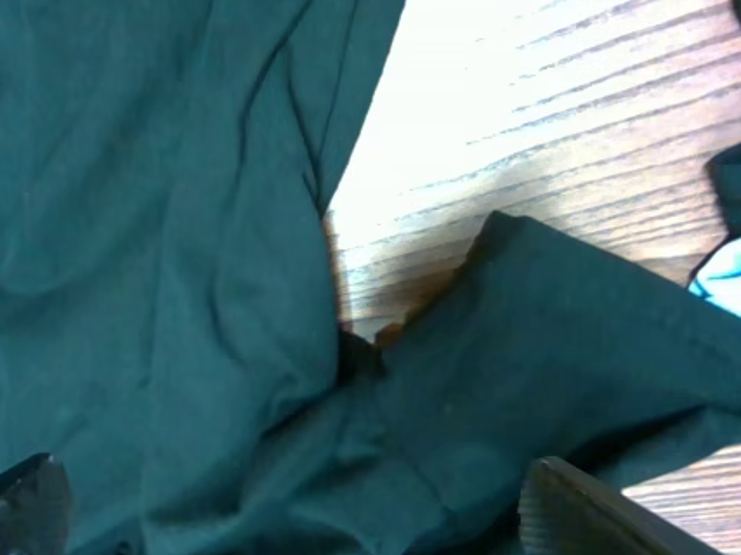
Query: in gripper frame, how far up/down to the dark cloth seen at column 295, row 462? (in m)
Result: down by 0.116
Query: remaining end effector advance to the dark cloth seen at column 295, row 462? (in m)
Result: 0.133
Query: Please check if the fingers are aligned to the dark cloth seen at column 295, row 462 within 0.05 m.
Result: No
